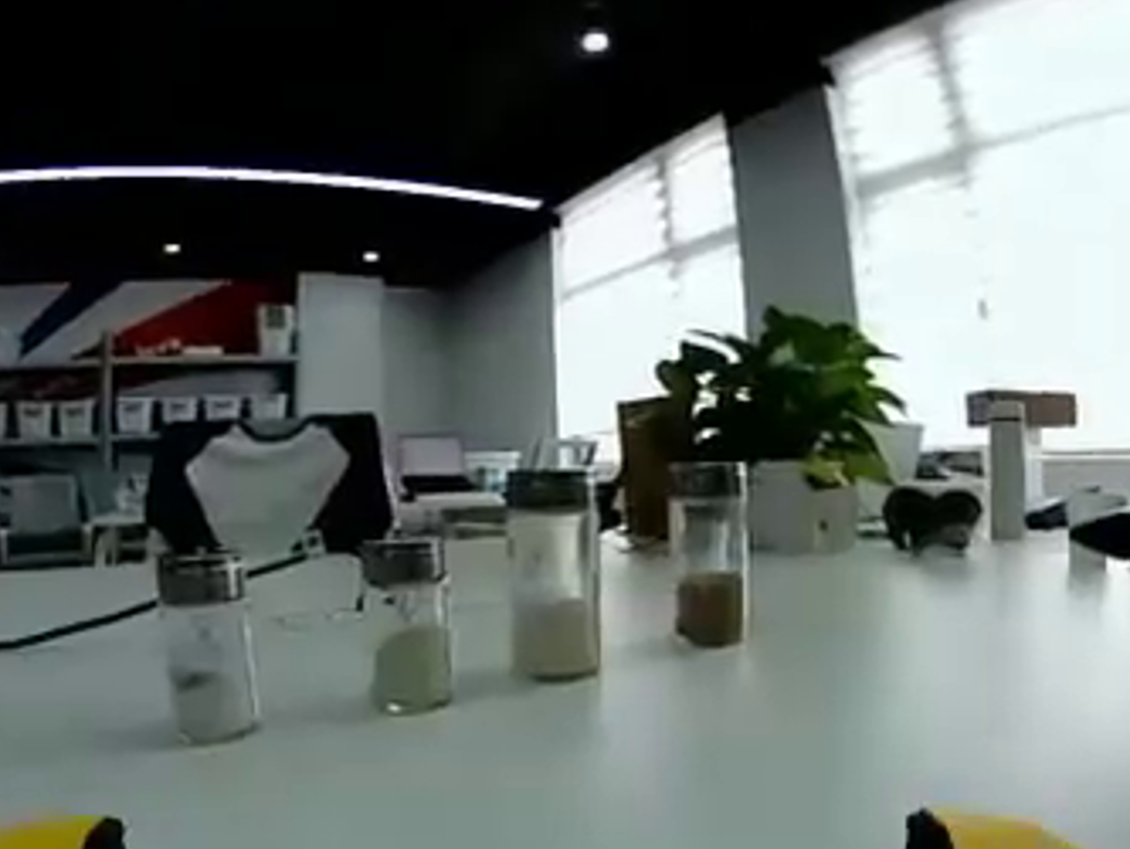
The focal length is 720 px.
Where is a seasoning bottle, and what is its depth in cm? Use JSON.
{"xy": [548, 500], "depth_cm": 40.2}
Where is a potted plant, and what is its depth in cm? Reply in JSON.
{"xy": [788, 405], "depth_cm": 98.9}
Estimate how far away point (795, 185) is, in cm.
276.0
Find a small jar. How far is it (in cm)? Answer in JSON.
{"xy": [201, 585], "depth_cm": 30.2}
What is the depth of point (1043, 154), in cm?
176.5
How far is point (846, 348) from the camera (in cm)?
97.9
